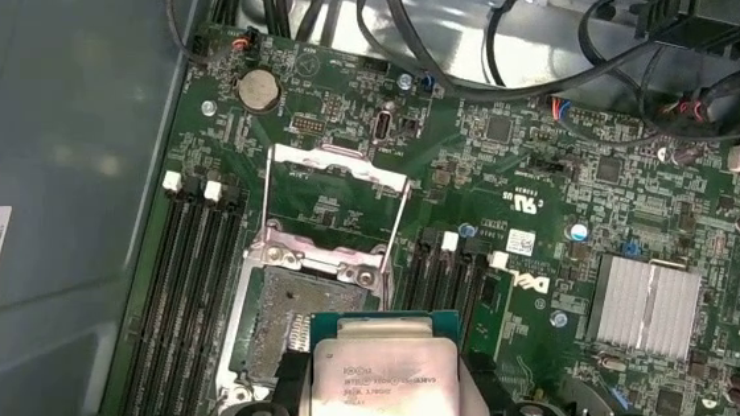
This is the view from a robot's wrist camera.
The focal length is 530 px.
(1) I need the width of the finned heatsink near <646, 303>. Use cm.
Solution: about 4.6 cm
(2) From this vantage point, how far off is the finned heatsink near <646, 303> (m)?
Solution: about 0.247 m
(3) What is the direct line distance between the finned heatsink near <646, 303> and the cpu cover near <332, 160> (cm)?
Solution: about 16.6 cm
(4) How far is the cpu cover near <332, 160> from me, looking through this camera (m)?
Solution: about 0.265 m
